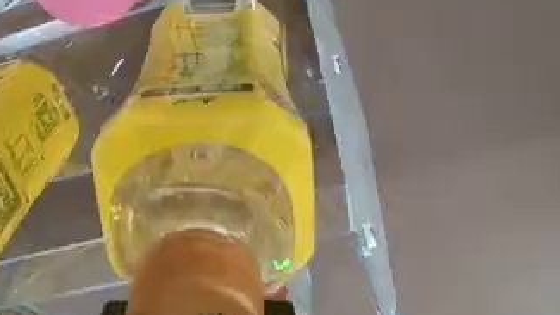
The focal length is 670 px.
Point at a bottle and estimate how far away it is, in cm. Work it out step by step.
Position in the image: (200, 162)
Edges: (101, 214), (312, 172)
Span in pixels = √((312 - 101)² + (214 - 172)²) = 215 px
True span ≈ 6.1 cm
Distance from the camera = focal length × true span / span in pixels = 670 × 6.1 / 215 = 19.0 cm
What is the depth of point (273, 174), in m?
0.179
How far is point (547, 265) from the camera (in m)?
0.508
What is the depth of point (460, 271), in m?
0.517
